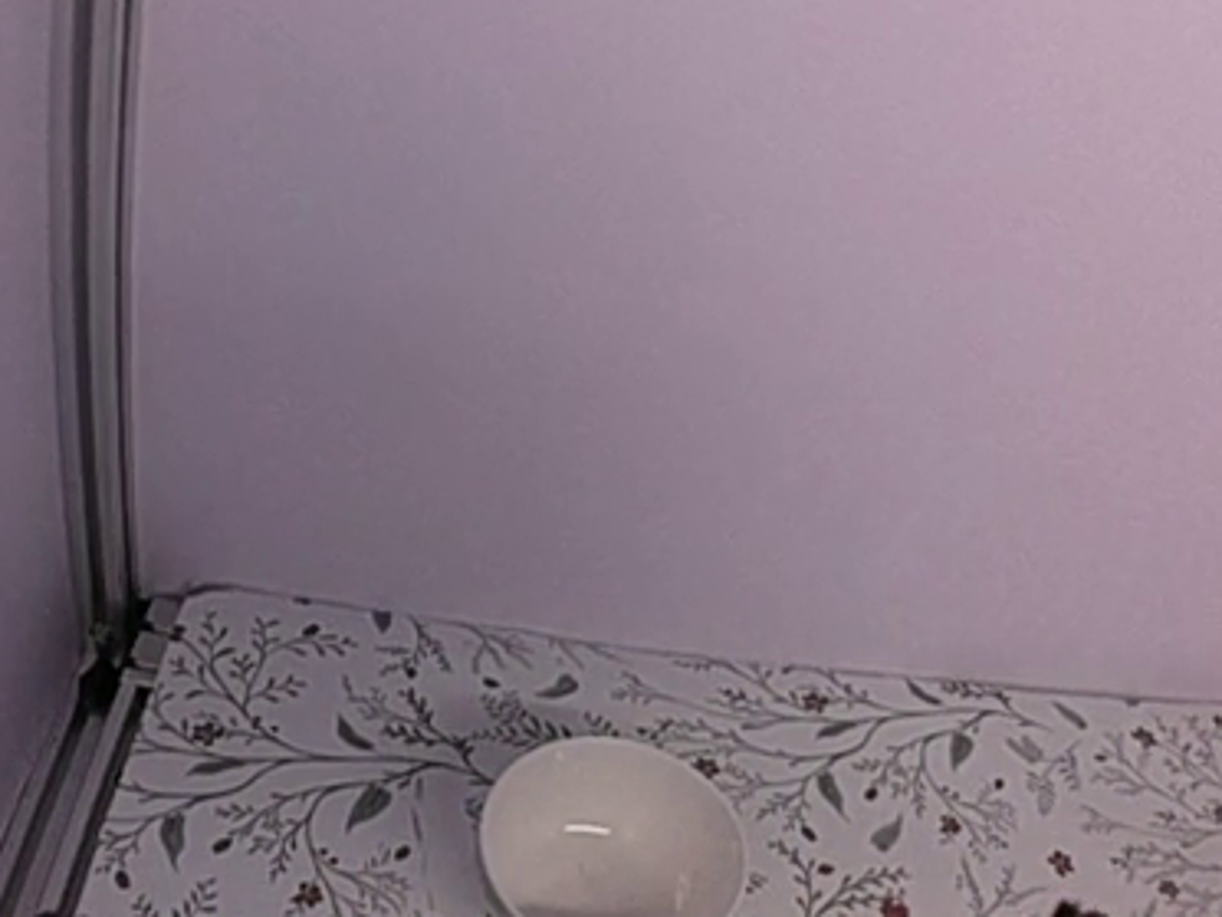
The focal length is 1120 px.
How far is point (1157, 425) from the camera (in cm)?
56.5
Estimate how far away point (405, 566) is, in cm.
61.5
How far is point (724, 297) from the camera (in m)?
0.527
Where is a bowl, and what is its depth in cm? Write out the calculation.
Location: (615, 862)
Edge pixels: (484, 859), (744, 859)
Apparent size = 744 − 484 = 260 px
True size ≈ 11.3 cm
Depth = focal length × true size / apparent size = 1120 × 11.3 / 260 = 48.7 cm
